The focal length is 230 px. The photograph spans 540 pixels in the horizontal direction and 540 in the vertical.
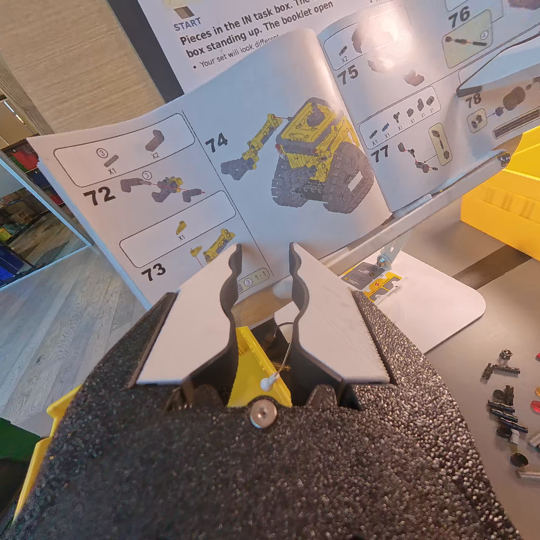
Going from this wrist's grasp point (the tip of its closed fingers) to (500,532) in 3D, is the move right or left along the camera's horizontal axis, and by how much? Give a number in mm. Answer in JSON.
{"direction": "right", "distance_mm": 40}

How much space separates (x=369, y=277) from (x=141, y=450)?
334mm

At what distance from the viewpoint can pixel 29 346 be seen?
1.82 meters

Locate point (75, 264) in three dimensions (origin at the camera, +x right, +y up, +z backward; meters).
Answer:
(-2.472, 0.073, -2.884)

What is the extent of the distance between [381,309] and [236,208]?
0.24 metres

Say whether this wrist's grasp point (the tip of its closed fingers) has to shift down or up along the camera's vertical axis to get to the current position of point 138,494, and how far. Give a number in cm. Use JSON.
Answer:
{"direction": "down", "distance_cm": 5.5}

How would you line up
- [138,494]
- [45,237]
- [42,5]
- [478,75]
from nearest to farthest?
[138,494]
[42,5]
[478,75]
[45,237]

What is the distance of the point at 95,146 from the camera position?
11.6 cm

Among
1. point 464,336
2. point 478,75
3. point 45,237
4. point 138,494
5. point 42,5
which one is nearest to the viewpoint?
point 138,494

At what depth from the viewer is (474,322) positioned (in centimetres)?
25.3

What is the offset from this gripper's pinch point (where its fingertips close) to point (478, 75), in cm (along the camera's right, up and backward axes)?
(14.4, 12.0, -0.4)

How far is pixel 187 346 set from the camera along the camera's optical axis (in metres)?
0.07

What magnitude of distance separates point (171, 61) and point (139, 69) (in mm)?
19

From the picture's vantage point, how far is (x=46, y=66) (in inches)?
4.66

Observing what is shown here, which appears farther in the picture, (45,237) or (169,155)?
(45,237)

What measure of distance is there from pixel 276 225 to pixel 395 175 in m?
0.10

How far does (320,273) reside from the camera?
107mm

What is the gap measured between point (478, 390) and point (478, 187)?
0.26m

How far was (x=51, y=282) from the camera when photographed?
272.2 centimetres

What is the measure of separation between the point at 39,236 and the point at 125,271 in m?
6.44

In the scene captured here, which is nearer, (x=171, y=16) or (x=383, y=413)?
(x=383, y=413)

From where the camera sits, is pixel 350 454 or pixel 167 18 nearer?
pixel 350 454

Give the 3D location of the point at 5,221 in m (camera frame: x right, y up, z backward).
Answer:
(-4.558, 0.830, -3.900)

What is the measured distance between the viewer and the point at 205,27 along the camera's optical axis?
0.13 meters

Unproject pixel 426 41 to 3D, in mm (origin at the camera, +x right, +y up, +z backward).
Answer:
(107, 155, -154)

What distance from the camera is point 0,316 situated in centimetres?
246.8

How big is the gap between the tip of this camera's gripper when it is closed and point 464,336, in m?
0.25
